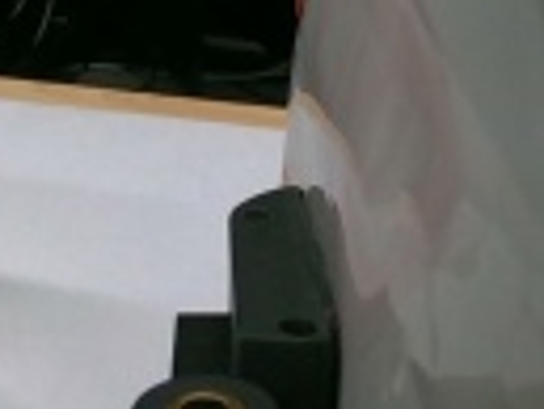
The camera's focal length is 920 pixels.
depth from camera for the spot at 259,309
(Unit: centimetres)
Depth: 8.9 centimetres.

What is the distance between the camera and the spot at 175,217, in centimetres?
Roughly 41.6 centimetres from the viewpoint.

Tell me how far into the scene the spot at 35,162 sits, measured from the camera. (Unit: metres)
The spot at 35,162 sits about 0.454 metres away.

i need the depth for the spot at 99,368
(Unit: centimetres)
About 32.6 centimetres from the camera.

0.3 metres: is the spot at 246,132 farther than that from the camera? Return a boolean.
True

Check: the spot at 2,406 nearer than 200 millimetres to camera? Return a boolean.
False

